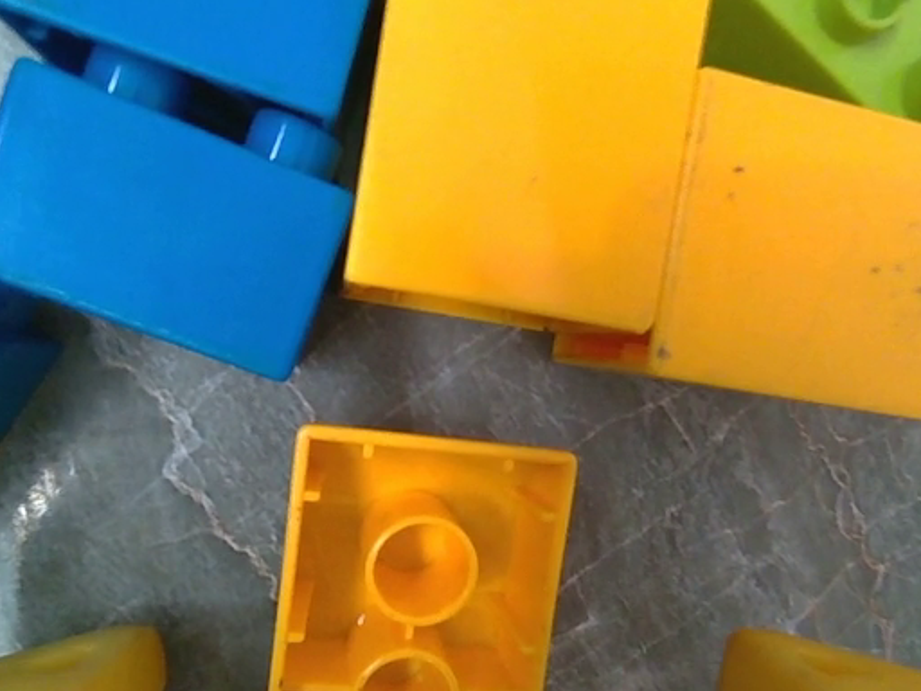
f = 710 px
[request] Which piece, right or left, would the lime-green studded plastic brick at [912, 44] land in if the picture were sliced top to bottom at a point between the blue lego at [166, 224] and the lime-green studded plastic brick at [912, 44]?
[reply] Right
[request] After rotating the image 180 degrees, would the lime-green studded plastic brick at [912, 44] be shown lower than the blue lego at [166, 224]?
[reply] Yes
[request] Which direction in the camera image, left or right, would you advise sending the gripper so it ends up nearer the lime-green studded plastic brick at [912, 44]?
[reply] Right
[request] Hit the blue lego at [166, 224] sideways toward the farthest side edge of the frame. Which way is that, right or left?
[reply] Right
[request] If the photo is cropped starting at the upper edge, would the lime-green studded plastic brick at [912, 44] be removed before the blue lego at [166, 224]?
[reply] Yes
